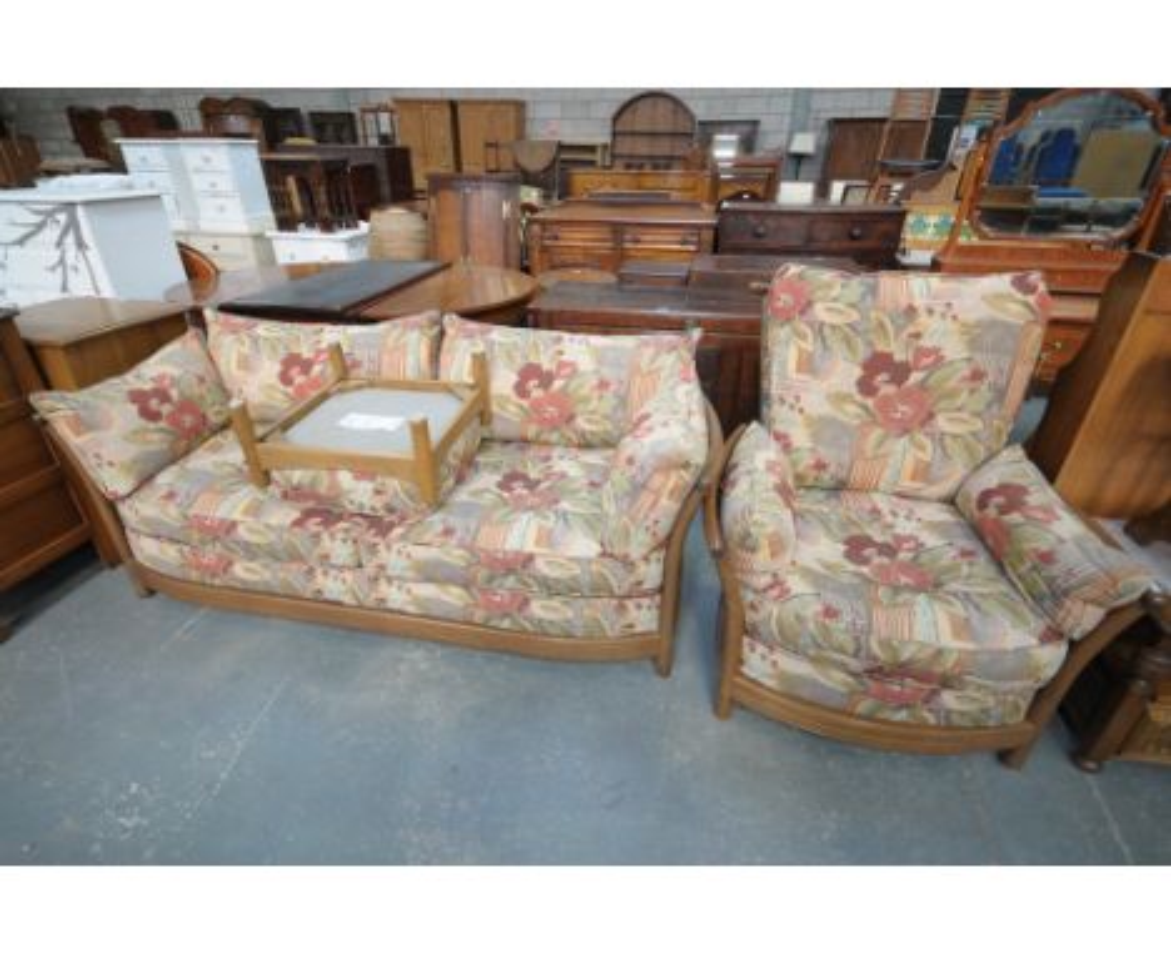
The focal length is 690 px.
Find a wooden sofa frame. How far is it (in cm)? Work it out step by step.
Pixel: (411, 621)
Edges: (126, 566), (676, 606)
Size in pixels = √((676 - 126)² + (606 - 566)²) = 551 px
Actual size ≈ 128.4 cm
Depth = focal length · actual size / size in pixels = 690 · 128.4 / 551 = 160.8 cm
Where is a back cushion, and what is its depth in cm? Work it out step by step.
Pixel: (897, 374)
Edges: (761, 399), (1039, 349)
Size in pixels = √((1039 - 761)² + (399 - 349)²) = 282 px
Actual size ≈ 63.1 cm
Depth = focal length · actual size / size in pixels = 690 · 63.1 / 282 = 154.4 cm
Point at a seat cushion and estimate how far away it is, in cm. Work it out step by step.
Pixel: (899, 596)
Edges: (754, 581), (1064, 646)
Size in pixels = √((1064 - 754)² + (646 - 581)²) = 317 px
Actual size ≈ 59.4 cm
Depth = focal length · actual size / size in pixels = 690 · 59.4 / 317 = 129.3 cm
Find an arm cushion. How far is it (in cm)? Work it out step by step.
Pixel: (656, 451)
Edges: (631, 556), (684, 339)
Size in pixels = √((684 - 631)² + (556 - 339)²) = 223 px
Actual size ≈ 44.8 cm
Depth = focal length · actual size / size in pixels = 690 · 44.8 / 223 = 138.6 cm
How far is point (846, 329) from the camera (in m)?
1.538
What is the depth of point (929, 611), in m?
1.246
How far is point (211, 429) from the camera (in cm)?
180.7
